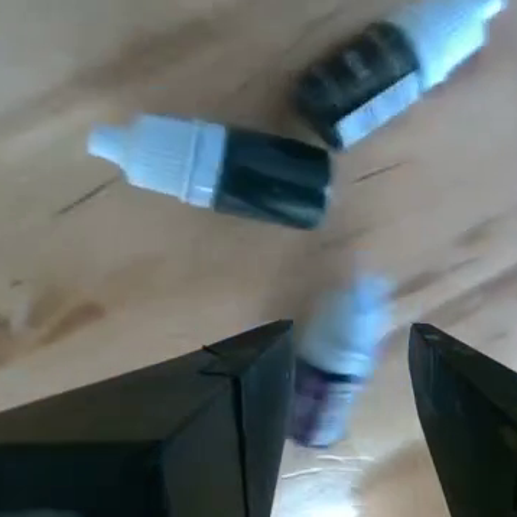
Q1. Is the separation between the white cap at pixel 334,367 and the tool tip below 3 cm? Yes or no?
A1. yes

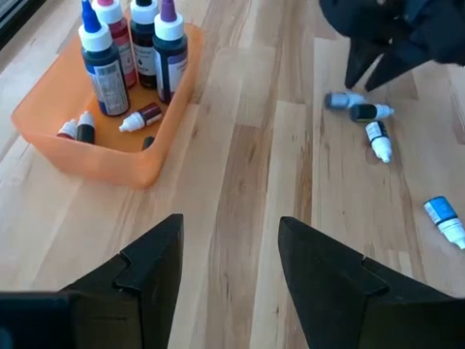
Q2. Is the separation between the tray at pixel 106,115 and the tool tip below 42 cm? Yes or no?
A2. yes

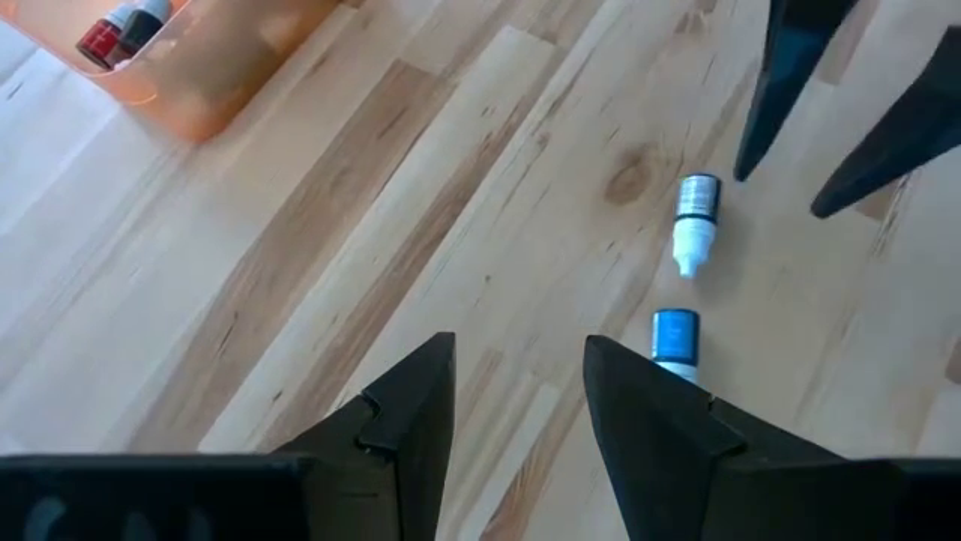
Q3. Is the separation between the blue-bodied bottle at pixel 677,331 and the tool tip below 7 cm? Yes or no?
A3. no

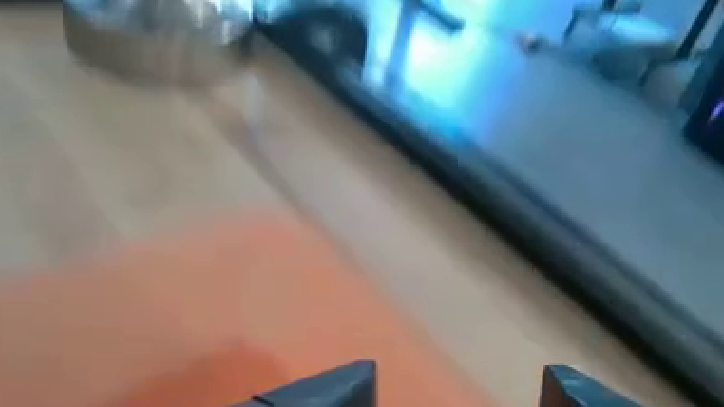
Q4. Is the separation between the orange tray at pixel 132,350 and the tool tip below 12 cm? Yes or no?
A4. no

